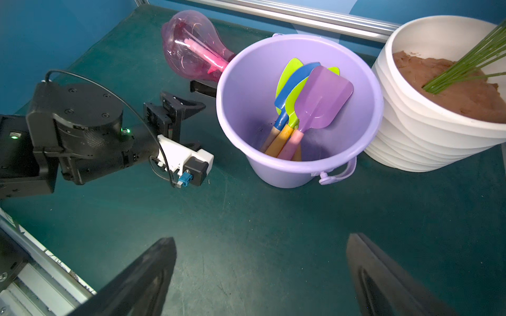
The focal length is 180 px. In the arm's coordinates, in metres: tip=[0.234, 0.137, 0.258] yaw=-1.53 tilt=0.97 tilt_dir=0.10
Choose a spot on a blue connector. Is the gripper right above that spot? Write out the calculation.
Blue connector: at (187, 177)
Spot straight below the gripper: (267, 256)
Error right in the picture ≈ -0.119 m
Error up in the picture ≈ 0.099 m
Picture right, in the arm's axes = (cos(yaw), sin(yaw)) = (cos(-1.53), sin(-1.53)) = (0.041, -0.999)
Picture up, in the arm's axes = (-sin(yaw), cos(yaw)) = (0.999, 0.041)
Move = error right × picture right + error up × picture up = -0.119 × (0.041, -0.999) + 0.099 × (0.999, 0.041) = (0.094, 0.123) m
New position = tip + move = (0.234, 0.137) + (0.094, 0.123) = (0.328, 0.260) m
Distance to move = √(0.094² + 0.123²) = 0.155 m
Lined up (within 0.02 m)? 0.155 ≥ 0.02, so no
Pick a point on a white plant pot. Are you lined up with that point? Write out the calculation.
White plant pot: at (426, 137)
Spot straight below the gripper: (267, 256)
Error right in the picture ≈ 0.230 m
Error up in the picture ≈ 0.139 m
Picture right, in the arm's axes = (cos(yaw), sin(yaw)) = (cos(-1.53), sin(-1.53)) = (0.041, -0.999)
Picture up, in the arm's axes = (-sin(yaw), cos(yaw)) = (0.999, 0.041)
Move = error right × picture right + error up × picture up = 0.230 × (0.041, -0.999) + 0.139 × (0.999, 0.041) = (0.148, -0.224) m
New position = tip + move = (0.234, 0.137) + (0.148, -0.224) = (0.382, -0.087) m
Distance to move = √(0.148² + (-0.224)²) = 0.268 m
Lined up (within 0.02 m)? 0.268 ≥ 0.02, so no
